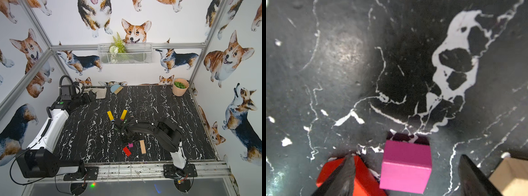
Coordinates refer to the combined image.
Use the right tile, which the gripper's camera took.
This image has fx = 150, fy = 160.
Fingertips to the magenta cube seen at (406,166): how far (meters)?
0.004 m.

